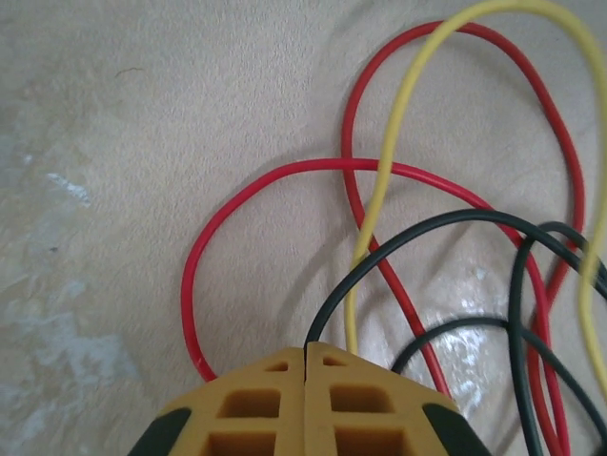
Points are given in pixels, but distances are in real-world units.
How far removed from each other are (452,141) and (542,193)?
37mm

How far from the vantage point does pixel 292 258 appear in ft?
0.346

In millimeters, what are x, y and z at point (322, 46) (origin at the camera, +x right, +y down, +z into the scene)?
(6, -54, 111)

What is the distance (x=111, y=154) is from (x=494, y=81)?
12.1 cm

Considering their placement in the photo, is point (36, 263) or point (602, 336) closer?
point (36, 263)

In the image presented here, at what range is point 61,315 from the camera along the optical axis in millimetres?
92

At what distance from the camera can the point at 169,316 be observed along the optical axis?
0.098 metres

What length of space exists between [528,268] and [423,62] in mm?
74

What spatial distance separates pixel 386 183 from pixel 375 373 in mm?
56

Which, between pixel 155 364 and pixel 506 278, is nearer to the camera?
pixel 155 364

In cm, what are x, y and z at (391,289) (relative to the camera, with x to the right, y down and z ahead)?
(2.6, 1.8, 11.1)

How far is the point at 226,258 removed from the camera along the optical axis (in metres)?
0.101

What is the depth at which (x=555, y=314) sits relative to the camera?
124 millimetres

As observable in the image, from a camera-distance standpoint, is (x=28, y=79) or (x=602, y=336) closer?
(x=28, y=79)

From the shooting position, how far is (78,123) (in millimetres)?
95

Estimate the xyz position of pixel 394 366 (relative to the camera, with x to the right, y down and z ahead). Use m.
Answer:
(0.027, 0.041, 0.110)

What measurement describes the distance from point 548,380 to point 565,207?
58mm

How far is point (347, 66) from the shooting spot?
0.112 meters

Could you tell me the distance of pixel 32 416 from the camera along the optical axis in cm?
9.0

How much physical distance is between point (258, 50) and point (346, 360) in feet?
0.285

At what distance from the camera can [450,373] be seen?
114 millimetres
